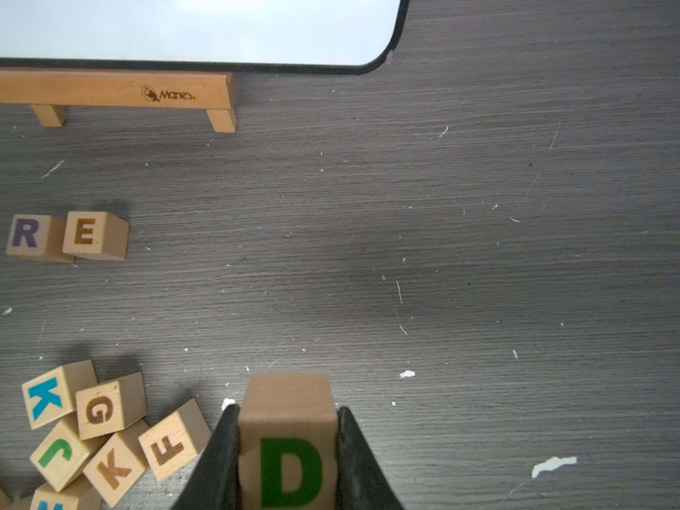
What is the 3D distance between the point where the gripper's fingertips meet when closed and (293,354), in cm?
12.4

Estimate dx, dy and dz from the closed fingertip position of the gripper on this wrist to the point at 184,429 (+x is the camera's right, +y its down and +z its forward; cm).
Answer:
(-8.7, 5.2, 7.5)

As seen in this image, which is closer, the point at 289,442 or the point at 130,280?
the point at 289,442

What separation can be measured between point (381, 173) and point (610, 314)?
0.196m

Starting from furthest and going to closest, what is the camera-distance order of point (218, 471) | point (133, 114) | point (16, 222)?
point (133, 114)
point (16, 222)
point (218, 471)

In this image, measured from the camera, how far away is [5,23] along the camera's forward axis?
0.536ft

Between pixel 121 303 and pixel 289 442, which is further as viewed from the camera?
pixel 121 303

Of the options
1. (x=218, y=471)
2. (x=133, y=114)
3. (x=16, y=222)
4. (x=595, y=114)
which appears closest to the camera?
(x=218, y=471)

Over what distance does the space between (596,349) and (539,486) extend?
9.9 centimetres

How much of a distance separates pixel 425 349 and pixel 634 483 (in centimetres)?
15.6

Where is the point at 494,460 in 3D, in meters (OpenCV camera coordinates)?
(0.106, 0.134, 0.215)

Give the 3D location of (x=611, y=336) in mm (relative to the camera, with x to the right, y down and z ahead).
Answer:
(196, 56, 240)

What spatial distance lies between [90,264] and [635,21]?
512 millimetres

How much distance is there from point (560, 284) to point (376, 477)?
238 mm

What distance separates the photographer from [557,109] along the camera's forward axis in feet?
0.892

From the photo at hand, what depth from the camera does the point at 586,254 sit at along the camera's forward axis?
250 mm

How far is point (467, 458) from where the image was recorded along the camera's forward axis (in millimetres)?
214

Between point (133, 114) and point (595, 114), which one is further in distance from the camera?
point (595, 114)

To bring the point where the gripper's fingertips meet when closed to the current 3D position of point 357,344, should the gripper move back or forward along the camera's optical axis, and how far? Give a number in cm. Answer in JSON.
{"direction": "forward", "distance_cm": 12.6}

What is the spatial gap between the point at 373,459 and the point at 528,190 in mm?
251

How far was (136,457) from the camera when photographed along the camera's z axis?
16.4 centimetres

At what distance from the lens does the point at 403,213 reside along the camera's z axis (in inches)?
9.52

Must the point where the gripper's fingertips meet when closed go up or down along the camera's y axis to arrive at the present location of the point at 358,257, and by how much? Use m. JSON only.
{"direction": "up", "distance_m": 0.049}

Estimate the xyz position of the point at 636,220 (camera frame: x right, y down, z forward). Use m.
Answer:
(0.228, -0.025, 0.259)

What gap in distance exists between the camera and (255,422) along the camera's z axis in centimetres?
7.6

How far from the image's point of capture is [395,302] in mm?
228

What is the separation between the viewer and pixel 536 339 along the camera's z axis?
0.234m
